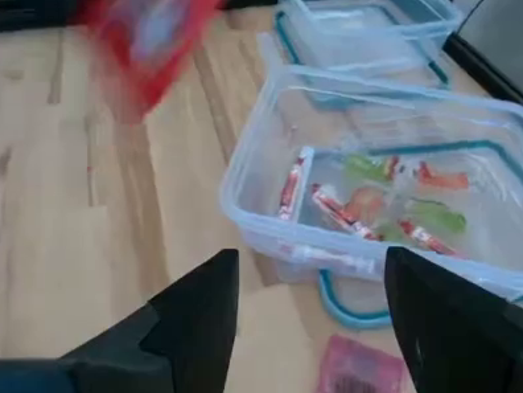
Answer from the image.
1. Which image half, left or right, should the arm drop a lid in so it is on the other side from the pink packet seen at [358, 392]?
left
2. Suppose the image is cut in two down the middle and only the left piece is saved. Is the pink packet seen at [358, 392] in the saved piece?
no
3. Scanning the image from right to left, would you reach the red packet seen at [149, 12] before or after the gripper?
after
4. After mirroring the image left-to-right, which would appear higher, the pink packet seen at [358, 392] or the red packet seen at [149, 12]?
the red packet
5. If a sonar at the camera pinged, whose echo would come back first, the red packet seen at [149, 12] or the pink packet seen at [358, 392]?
the red packet
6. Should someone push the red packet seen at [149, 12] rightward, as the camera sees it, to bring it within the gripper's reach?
yes
